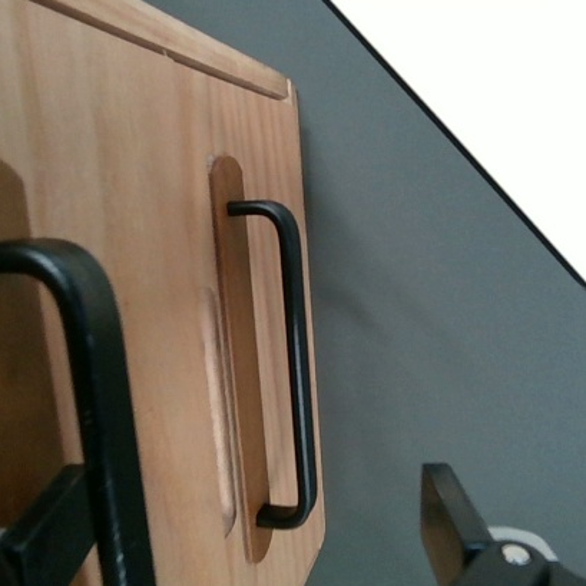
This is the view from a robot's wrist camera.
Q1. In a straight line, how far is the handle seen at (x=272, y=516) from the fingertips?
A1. About 148 mm.

